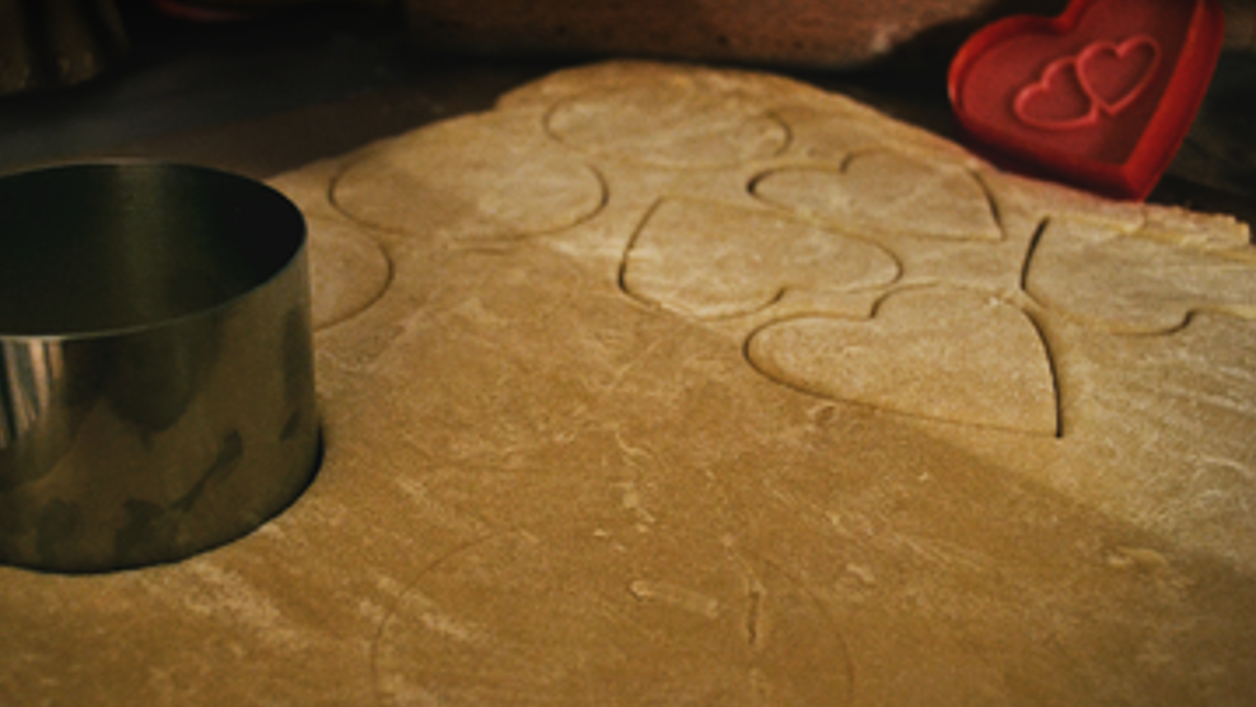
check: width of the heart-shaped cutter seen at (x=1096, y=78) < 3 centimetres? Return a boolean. False
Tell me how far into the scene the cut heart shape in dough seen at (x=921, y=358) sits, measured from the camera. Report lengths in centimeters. 31.5 centimetres.
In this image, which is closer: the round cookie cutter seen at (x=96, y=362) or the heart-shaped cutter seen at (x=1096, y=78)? The round cookie cutter.
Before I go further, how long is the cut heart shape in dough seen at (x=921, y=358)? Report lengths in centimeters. 6.2 centimetres.
